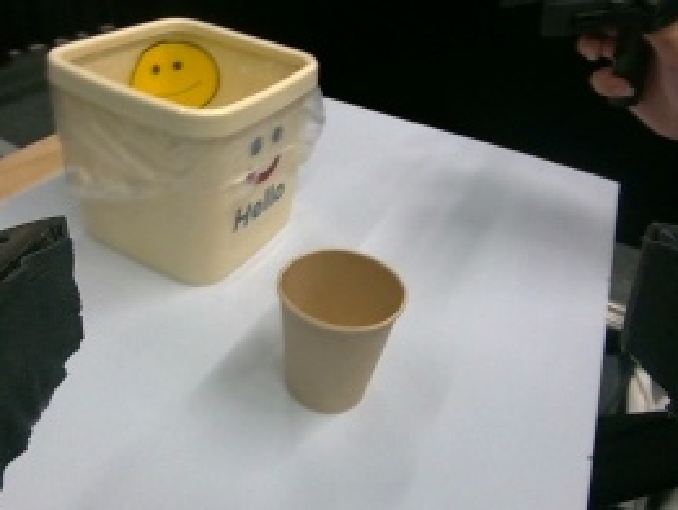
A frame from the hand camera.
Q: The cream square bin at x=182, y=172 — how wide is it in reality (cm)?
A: Maybe 20.1 cm.
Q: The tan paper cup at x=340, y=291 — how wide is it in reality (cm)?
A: Maybe 6.2 cm.
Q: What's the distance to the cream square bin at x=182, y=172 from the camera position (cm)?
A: The depth is 37.4 cm.
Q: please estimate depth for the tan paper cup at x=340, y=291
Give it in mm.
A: Approximately 368 mm.
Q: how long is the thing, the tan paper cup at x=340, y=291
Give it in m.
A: Maybe 0.096 m.
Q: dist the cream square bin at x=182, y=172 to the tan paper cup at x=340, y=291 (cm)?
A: ~13.1 cm
